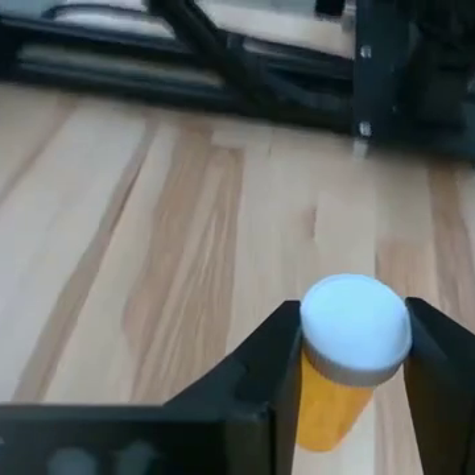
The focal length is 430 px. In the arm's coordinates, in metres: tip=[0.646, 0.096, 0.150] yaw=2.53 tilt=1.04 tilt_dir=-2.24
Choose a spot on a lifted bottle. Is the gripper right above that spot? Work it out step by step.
Lifted bottle: at (345, 356)
Spot straight below the gripper: (332, 312)
Offset right in the image: about 0.000 m
Offset up in the image: about -0.017 m
Image right, in the arm's axes = (cos(yaw), sin(yaw)) = (cos(2.53), sin(2.53)) = (-0.819, 0.574)
Image up, in the arm's axes = (-sin(yaw), cos(yaw)) = (-0.574, -0.819)
Move = offset right * image right + offset up * image up = 0.000 * (-0.819, 0.574) + (-0.017) * (-0.574, -0.819) = (0.010, 0.014) m
Target = tip + move = (0.646, 0.096) + (0.010, 0.014) = (0.656, 0.110) m
Length of the move = sqrt(0.010^2 + 0.014^2) = 0.017 m
Lined up (within 0.02 m)? 0.017 < 0.02, so yes
